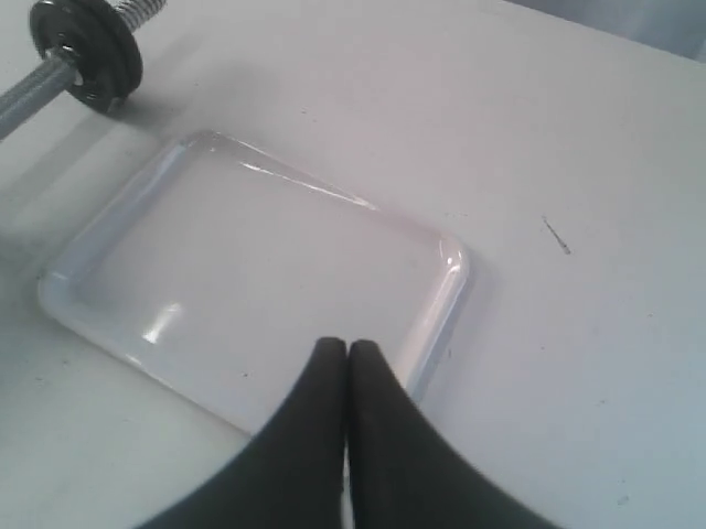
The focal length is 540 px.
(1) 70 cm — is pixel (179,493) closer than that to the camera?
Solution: Yes.
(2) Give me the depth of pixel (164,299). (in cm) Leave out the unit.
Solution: 40.0
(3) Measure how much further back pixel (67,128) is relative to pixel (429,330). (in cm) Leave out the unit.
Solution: 12.3
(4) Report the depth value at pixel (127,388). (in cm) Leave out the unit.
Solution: 36.3
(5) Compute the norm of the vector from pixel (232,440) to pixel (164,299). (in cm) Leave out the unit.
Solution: 11.8
